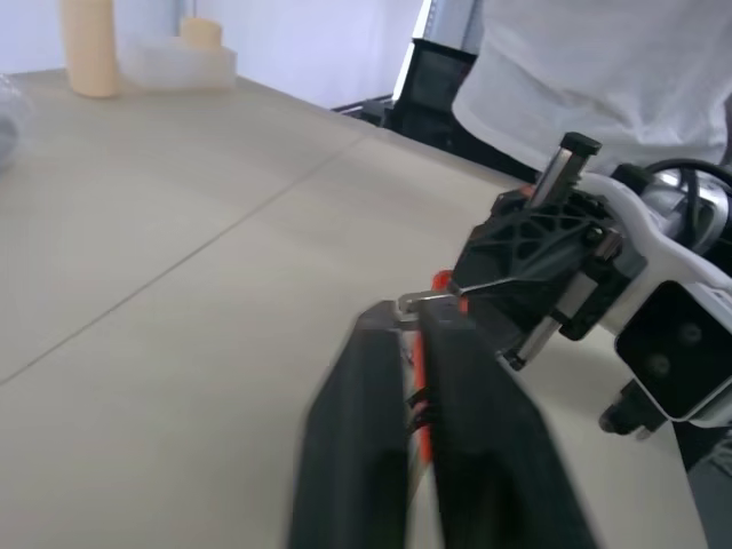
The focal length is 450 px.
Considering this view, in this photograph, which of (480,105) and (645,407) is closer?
(645,407)

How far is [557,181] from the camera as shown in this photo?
167 mm

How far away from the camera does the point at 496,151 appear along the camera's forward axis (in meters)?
0.765

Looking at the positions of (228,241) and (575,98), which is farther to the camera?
(575,98)

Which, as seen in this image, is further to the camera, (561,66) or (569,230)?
(561,66)

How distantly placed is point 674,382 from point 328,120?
68.4 cm

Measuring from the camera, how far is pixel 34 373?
24.6cm

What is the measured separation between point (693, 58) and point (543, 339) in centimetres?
59.8

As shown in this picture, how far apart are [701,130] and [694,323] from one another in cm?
59.6

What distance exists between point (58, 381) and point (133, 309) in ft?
0.216

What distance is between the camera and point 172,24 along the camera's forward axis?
0.688 m

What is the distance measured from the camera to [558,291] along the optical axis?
0.549 feet

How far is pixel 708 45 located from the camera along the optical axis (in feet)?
1.820

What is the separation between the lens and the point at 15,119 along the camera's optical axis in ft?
1.335

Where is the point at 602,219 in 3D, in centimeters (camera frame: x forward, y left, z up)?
(16.5, -8.6, 2.1)

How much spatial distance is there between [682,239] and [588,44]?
20.67 inches

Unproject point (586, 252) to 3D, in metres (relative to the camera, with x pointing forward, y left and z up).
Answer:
(0.161, -0.078, 0.009)

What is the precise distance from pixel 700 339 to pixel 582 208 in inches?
2.28

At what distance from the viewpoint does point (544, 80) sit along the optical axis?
0.659 meters

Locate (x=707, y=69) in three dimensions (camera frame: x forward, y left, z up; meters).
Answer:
(0.570, -0.435, 0.266)

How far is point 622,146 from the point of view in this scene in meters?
0.625

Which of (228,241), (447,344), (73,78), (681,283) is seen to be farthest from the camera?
(73,78)

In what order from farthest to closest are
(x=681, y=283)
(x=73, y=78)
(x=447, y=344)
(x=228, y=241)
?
(x=73, y=78)
(x=228, y=241)
(x=681, y=283)
(x=447, y=344)
